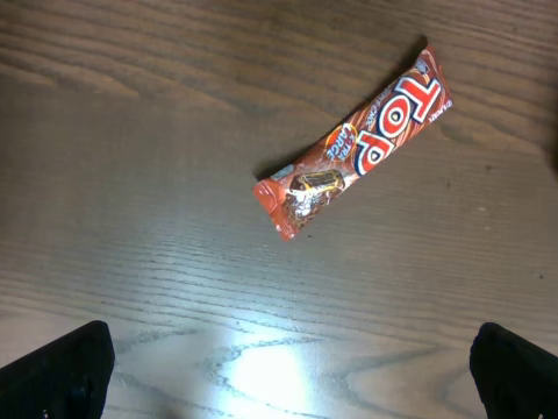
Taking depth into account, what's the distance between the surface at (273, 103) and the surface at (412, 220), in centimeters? 15.0cm
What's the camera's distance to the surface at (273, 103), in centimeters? 29.5cm
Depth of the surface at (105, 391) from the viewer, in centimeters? 9.6cm
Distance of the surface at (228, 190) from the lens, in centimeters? 30.3cm
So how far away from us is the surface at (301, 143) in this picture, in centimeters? 30.1cm
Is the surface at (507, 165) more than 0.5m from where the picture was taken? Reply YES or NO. NO
